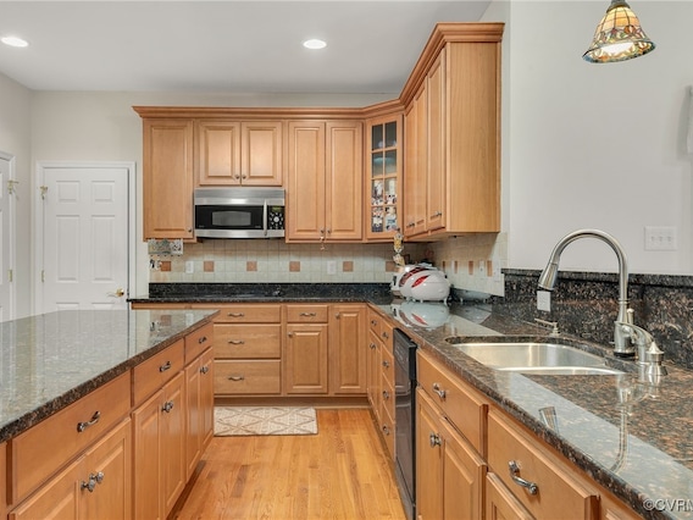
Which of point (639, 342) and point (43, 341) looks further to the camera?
point (43, 341)

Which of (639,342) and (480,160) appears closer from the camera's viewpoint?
(639,342)

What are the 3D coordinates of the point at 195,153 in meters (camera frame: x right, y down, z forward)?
(-1.28, -0.91, 4.07)

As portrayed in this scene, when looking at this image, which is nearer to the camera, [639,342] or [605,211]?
[639,342]

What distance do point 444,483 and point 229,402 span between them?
271 centimetres

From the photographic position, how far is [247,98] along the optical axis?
4.41 m

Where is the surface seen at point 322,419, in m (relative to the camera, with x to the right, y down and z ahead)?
(-0.18, 1.20, 3.64)

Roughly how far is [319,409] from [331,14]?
9.46ft

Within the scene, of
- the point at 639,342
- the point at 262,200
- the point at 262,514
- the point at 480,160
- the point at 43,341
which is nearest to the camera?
the point at 639,342

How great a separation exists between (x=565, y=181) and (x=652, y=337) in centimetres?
148

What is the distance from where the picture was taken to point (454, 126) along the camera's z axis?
8.83 ft

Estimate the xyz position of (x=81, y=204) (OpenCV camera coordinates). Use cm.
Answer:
(-244, -51, 436)

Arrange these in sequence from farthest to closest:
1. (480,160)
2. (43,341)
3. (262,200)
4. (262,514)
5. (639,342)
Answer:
(262,200), (480,160), (262,514), (43,341), (639,342)

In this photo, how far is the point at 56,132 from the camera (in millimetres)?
4326

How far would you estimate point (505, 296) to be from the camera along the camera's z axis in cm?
264

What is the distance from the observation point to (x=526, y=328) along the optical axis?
2.09 m

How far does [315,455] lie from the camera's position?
2.93 meters

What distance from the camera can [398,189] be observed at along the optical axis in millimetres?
3996

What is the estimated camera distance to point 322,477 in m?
2.63

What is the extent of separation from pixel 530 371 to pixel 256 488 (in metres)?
1.63

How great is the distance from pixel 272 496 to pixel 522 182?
2072mm

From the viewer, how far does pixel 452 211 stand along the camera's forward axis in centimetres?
270

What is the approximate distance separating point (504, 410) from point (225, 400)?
3.24m
